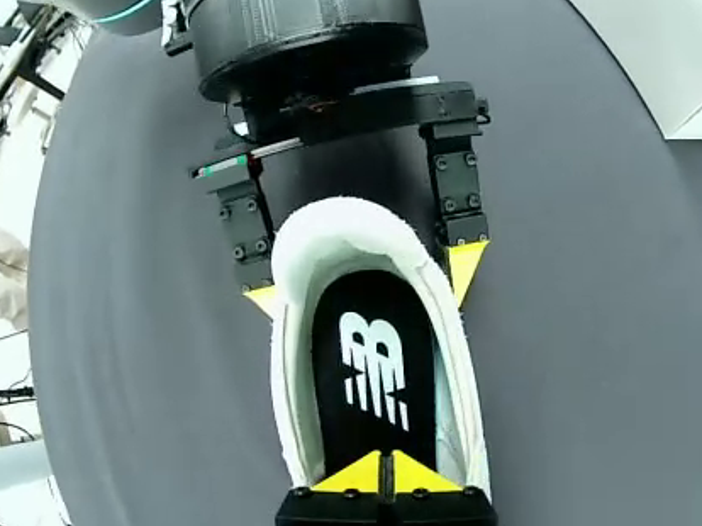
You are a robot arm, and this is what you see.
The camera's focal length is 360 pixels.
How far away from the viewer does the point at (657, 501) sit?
0.135 m
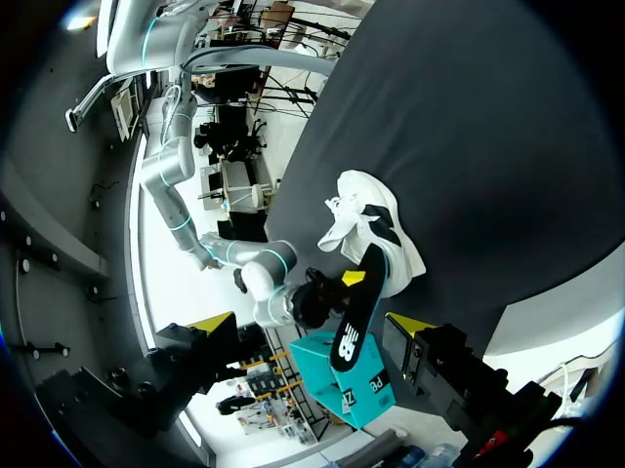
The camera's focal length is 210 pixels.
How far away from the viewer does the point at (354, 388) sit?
0.450 m
